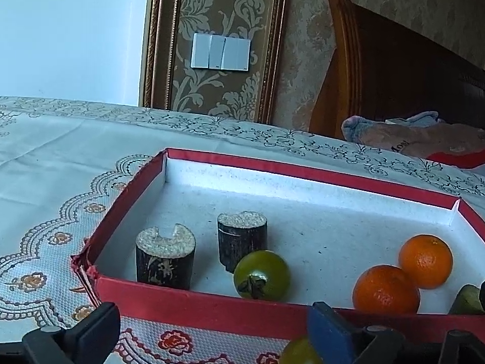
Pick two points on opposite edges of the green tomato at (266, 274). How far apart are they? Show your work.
Physical size ≈ 3.2 cm
Edge pixels: (234, 271), (290, 277)
Size in pixels = √((290 - 234)² + (277 - 271)²) = 56 px
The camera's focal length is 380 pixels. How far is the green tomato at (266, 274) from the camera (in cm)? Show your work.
Distance = focal length × physical size / size in pixels = 380 × 3.2 / 56 = 21.7 cm
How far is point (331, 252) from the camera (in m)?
0.285
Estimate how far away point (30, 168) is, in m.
0.361
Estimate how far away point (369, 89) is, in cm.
116.2
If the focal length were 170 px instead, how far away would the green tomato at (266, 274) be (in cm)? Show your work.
Distance = focal length × physical size / size in pixels = 170 × 3.2 / 56 = 9.7 cm
